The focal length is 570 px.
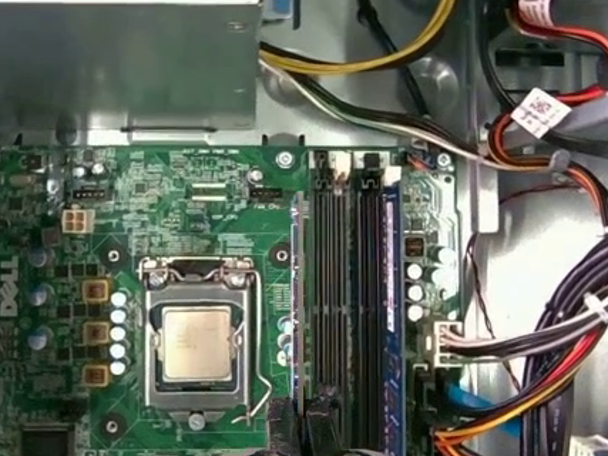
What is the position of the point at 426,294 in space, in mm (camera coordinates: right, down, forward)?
(54, 29, 255)

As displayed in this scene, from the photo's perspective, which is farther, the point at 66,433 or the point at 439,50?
the point at 439,50

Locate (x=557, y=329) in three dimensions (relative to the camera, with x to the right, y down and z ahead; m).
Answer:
(0.092, 0.037, 0.212)

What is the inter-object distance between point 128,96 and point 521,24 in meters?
0.151

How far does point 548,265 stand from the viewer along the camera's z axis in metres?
0.283

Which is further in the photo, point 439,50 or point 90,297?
point 439,50

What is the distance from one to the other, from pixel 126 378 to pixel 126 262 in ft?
0.167

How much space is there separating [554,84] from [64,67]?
223 mm

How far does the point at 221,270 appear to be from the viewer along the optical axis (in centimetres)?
24.8

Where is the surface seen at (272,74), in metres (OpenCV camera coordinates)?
(-0.015, -0.073, 0.265)

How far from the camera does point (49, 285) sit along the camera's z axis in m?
0.245

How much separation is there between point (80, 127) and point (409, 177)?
15.2 centimetres

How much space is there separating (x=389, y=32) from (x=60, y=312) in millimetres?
201

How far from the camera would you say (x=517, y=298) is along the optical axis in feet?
0.922

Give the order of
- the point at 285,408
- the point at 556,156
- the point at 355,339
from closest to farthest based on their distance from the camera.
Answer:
the point at 285,408 < the point at 556,156 < the point at 355,339

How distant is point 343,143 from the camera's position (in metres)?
0.268

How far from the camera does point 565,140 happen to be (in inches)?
7.87

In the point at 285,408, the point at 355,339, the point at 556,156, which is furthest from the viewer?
the point at 355,339

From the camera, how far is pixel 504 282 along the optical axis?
28.0 cm

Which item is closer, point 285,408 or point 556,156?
point 285,408

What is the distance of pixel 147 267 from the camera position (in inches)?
9.66

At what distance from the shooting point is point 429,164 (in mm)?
249

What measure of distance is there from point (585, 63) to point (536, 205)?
72 mm
